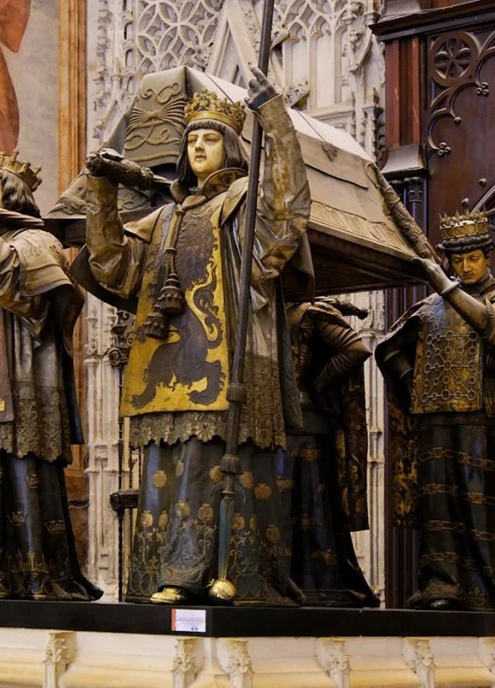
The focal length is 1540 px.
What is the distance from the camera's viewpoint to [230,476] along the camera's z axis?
5705mm

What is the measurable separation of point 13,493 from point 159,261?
132 centimetres

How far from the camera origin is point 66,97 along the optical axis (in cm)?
1360

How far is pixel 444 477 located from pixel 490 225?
3.19 m

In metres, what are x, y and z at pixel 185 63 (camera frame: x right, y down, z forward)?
(-0.52, -2.37, 13.08)

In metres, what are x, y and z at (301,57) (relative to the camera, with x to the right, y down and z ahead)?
(0.42, -2.26, 12.21)

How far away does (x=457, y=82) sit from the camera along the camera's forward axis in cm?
1075

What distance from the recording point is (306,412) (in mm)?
7505

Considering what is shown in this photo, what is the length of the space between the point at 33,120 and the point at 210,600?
8304 mm

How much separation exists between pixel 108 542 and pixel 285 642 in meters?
7.42

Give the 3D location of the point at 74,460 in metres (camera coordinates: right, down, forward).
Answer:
(-1.49, 1.01, 13.31)

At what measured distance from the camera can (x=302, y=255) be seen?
6298mm

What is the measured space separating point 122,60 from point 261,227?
7743 millimetres

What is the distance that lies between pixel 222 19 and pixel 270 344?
6817 millimetres

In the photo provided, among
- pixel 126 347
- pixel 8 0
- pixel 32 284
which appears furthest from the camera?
pixel 8 0

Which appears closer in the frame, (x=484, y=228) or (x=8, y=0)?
(x=484, y=228)

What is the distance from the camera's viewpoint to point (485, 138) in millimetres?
10608

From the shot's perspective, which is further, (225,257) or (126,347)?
(126,347)

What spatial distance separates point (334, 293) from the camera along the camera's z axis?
8185 millimetres

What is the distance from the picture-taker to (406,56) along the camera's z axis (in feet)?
36.1

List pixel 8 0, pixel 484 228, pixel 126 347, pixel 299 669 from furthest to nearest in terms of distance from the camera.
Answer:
pixel 8 0, pixel 126 347, pixel 484 228, pixel 299 669

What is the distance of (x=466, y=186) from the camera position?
10655 mm

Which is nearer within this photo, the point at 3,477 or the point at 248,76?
the point at 3,477
